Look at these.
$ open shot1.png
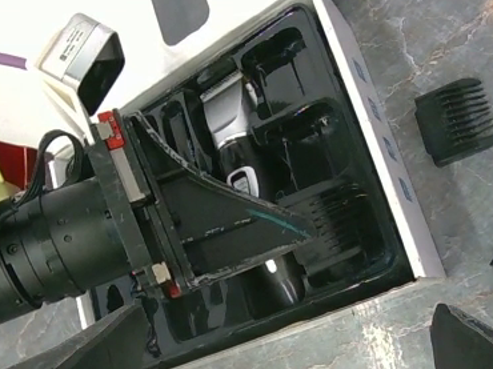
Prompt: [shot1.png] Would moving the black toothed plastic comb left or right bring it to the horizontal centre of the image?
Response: left

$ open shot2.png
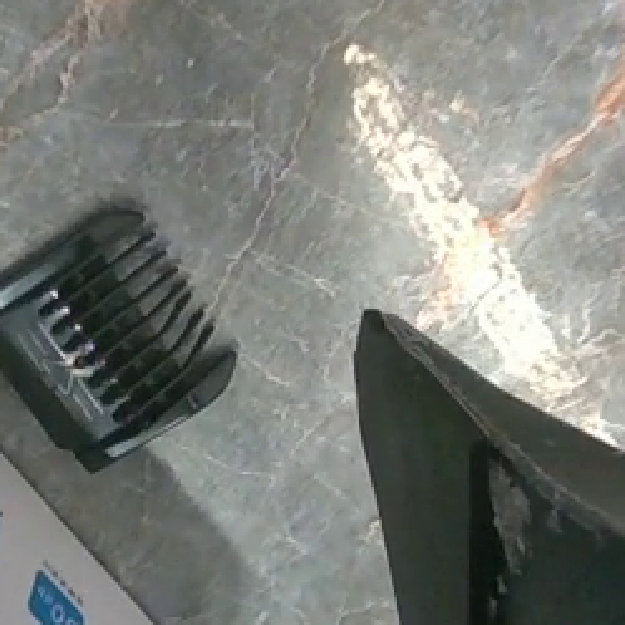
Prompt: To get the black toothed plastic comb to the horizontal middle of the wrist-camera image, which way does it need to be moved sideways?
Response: right

